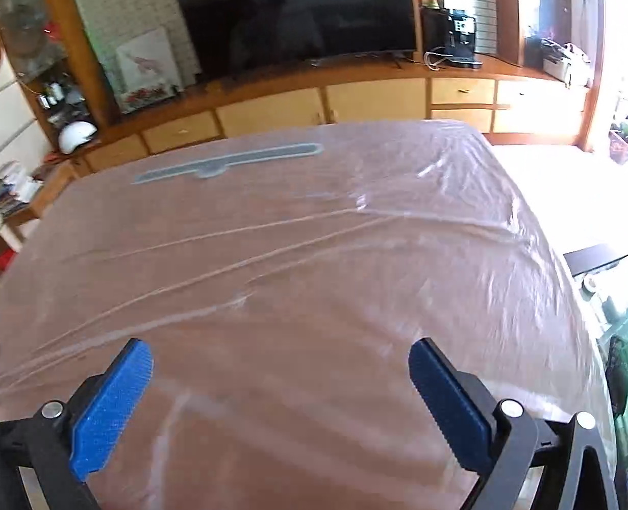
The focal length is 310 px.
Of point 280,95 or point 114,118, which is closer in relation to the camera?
point 280,95

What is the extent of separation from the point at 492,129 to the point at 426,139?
1.771m

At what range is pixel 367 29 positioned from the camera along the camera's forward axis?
54.75 inches

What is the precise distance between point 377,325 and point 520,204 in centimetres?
20.3

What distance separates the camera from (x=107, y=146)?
5.059ft

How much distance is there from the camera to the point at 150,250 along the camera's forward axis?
29.2 cm

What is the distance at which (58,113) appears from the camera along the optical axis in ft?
5.062

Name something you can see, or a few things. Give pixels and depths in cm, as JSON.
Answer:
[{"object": "large dark TV", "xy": [293, 16], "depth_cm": 131.8}, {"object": "wooden cabinet", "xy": [349, 113], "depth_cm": 158.1}]

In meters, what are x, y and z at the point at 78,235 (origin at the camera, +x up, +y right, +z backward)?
(0.028, -0.315, -0.338)

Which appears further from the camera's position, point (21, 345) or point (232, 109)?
point (232, 109)

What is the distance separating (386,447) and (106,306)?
266mm

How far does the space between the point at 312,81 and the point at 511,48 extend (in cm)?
151.0

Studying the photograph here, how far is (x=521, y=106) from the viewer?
5.010ft

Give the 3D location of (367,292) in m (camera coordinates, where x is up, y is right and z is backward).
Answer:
(-0.027, 0.040, -0.228)

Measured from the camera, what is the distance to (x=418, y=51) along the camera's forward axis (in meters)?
1.468

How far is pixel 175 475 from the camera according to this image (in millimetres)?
149

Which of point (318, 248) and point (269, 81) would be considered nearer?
point (318, 248)

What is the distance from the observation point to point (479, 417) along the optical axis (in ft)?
0.218
